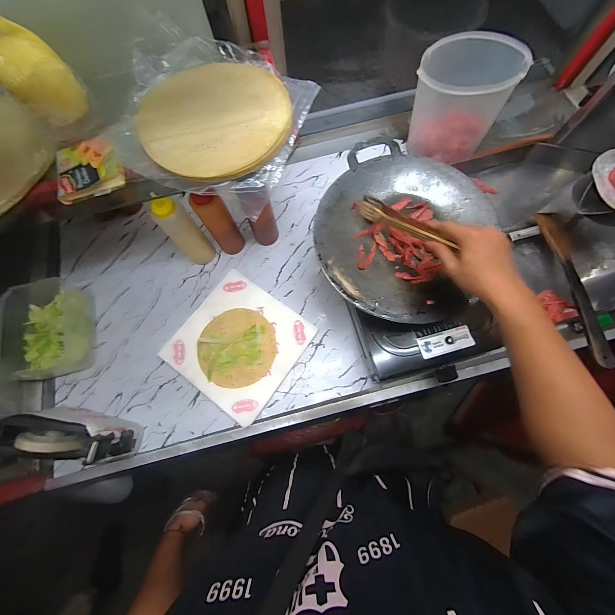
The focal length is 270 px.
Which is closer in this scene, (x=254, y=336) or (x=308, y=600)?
(x=308, y=600)

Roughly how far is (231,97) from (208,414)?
1.843 feet

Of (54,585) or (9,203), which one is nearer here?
(9,203)

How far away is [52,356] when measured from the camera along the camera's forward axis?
536 millimetres

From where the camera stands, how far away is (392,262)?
496 millimetres

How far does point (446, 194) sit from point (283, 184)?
1.296 feet

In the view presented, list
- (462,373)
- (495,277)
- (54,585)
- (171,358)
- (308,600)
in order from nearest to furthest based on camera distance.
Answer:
(308,600) → (495,277) → (462,373) → (171,358) → (54,585)

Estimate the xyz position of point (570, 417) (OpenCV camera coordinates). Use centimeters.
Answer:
(30.2, 12.6, 30.5)

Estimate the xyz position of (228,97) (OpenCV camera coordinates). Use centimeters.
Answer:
(-11.8, -31.4, 39.9)

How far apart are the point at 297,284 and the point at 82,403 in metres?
0.530

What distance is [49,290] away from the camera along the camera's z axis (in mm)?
633

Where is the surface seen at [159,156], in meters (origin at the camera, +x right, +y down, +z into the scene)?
(-0.208, -0.212, 0.374)

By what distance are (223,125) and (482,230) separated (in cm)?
39.3

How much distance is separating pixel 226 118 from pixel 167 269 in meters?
0.395

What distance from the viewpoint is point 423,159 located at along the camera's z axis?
0.522m

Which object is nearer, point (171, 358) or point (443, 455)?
point (171, 358)

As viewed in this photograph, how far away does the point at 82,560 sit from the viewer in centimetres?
98.1

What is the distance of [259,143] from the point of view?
374mm

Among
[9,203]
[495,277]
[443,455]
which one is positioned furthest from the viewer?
[443,455]

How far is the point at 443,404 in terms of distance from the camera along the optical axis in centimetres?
150.3

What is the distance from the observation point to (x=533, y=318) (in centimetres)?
32.9

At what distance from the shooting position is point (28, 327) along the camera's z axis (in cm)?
58.8

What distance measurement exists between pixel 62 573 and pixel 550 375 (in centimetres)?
153.1
